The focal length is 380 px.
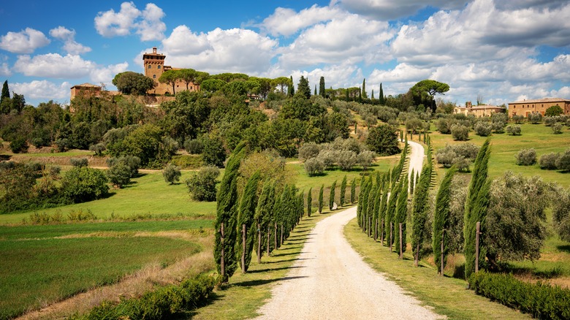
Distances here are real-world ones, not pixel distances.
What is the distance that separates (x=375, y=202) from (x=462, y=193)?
10.8m

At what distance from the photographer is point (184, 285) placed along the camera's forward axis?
13.6 meters

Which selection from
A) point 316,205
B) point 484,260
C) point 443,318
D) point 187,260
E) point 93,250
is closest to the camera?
point 443,318

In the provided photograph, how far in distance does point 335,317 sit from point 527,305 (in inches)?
246

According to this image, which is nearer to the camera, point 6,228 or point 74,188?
point 6,228

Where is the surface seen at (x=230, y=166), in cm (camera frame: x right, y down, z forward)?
(-260, 30, 1819)

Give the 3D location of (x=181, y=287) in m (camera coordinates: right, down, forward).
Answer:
(-3.59, 4.43, 13.25)

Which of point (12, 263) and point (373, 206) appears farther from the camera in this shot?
point (373, 206)

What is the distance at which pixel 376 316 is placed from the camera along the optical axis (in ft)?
40.8

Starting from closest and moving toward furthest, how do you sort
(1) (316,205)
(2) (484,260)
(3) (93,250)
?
(2) (484,260), (3) (93,250), (1) (316,205)

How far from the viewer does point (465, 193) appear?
986 inches

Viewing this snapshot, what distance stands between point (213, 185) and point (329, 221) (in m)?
21.7

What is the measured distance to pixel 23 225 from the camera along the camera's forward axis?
44.4 metres

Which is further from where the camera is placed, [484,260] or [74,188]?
[74,188]

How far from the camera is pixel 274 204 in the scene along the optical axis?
3319 centimetres

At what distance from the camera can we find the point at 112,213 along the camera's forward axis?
48.3 m

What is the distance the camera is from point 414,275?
20344mm

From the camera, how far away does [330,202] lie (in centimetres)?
5841

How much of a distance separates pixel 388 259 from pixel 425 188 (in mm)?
5546

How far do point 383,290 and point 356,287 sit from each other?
117cm

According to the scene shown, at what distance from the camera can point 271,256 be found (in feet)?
93.5

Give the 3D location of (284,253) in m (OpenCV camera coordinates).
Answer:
(-0.03, 7.12, 28.92)

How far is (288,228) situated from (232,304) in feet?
76.2
